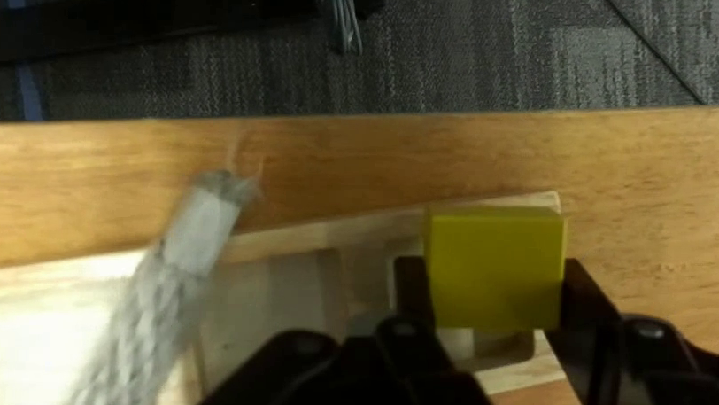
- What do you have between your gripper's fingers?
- A yellow block
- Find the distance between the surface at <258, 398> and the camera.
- Around 10.3 centimeters.
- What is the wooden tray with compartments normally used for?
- Holding and sorting small items
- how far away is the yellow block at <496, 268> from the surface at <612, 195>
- Around 6.8 centimeters.
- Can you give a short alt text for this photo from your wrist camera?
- Gripper holding a yellow block above a wooden tray
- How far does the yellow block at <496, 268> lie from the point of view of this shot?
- Around 15.0 centimeters.
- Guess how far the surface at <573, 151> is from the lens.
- Around 19.4 centimeters.
